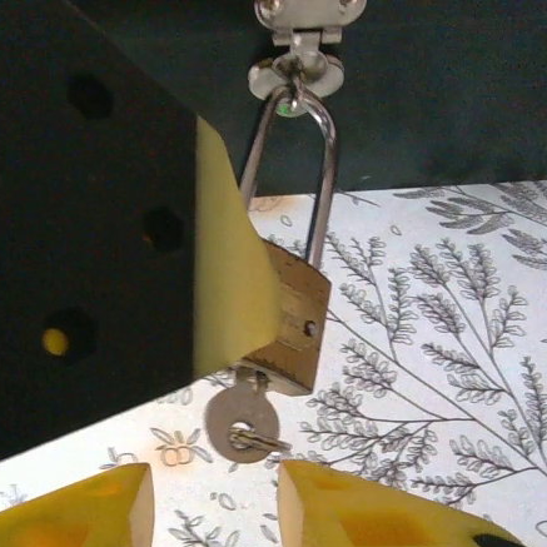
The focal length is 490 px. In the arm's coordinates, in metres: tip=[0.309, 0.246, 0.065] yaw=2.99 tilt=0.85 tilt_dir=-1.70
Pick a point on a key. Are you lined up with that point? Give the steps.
Key: at (239, 427)
Spot straight below the gripper: (220, 495)
Error right in the image ≈ 0.005 m
Error up in the image ≈ 0.010 m
Image right, in the arm's axes = (cos(yaw), sin(yaw)) = (cos(2.99), sin(2.99)) = (-0.989, 0.151)
Image up, in the arm's axes = (-sin(yaw), cos(yaw)) = (-0.151, -0.989)
Move = error right * image right + error up * image up = 0.005 * (-0.989, 0.151) + 0.010 * (-0.151, -0.989) = (-0.006, -0.009) m
Target = tip + move = (0.309, 0.246) + (-0.006, -0.009) = (0.303, 0.237) m
Distance to move = sqrt((-0.006)^2 + (-0.009)^2) = 0.011 m
Lined up (within 0.02 m)? 0.011 < 0.02, so yes
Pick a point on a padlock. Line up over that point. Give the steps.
Padlock: at (292, 319)
Spot straight below the gripper: (220, 495)
Error right in the image ≈ 0.017 m
Error up in the image ≈ 0.031 m
Image right, in the arm's axes = (cos(yaw), sin(yaw)) = (cos(2.99), sin(2.99)) = (-0.989, 0.151)
Image up, in the arm's axes = (-sin(yaw), cos(yaw)) = (-0.151, -0.989)
Move = error right * image right + error up * image up = 0.017 * (-0.989, 0.151) + 0.031 * (-0.151, -0.989) = (-0.021, -0.028) m
Target = tip + move = (0.309, 0.246) + (-0.021, -0.028) = (0.288, 0.218) m
Distance to move = sqrt((-0.021)^2 + (-0.028)^2) = 0.035 m
Already lined up (within 0.02 m)? 0.035 >= 0.02, so no
